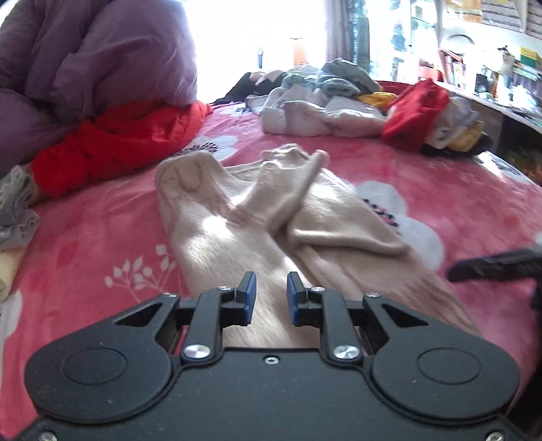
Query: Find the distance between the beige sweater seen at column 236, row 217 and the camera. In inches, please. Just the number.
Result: 11.2
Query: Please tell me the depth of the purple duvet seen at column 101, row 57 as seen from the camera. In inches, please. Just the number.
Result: 13.8
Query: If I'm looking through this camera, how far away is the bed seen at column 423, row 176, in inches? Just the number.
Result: 16.0
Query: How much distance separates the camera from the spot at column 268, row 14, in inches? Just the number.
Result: 100.6
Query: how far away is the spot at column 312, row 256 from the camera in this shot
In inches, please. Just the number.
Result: 9.5
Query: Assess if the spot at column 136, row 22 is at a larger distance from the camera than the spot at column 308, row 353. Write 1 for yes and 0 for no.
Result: 1
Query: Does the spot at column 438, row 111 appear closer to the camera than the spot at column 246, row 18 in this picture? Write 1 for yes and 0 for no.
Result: 1
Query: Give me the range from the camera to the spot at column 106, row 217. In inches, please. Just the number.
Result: 13.3
